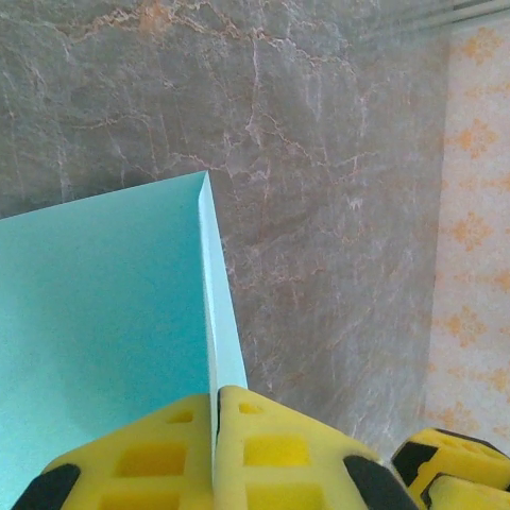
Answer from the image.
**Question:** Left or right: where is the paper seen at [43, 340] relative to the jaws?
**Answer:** Left, as far as I can tell.

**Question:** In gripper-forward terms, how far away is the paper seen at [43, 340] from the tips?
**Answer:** I'd say 0.016 meters.

